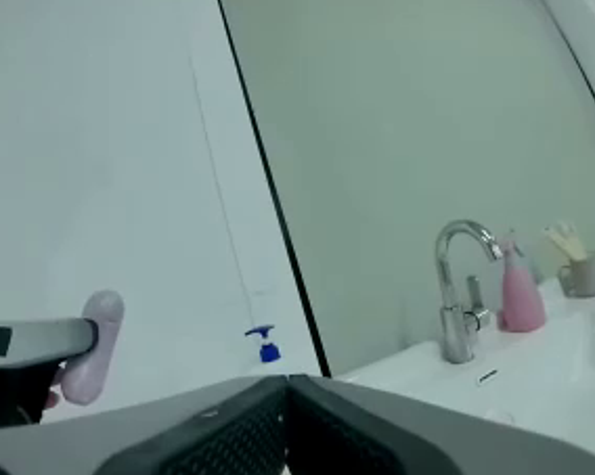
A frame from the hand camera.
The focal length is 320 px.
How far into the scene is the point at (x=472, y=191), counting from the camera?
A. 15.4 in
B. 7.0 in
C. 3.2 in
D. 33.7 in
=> D
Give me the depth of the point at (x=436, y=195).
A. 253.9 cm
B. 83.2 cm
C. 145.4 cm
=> B
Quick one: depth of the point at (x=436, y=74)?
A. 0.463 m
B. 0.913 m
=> B
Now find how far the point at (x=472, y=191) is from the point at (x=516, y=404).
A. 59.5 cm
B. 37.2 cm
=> A
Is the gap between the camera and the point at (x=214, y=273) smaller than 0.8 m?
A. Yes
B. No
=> A
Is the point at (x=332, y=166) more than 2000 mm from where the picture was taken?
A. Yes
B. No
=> B
